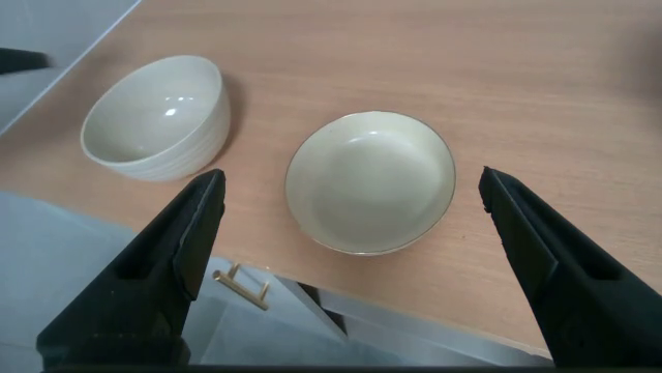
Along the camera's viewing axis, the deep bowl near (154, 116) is 38.9 centimetres out.
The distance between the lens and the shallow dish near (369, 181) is 28.2 centimetres.
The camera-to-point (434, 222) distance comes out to 24.7 centimetres.
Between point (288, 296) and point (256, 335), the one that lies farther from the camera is point (256, 335).
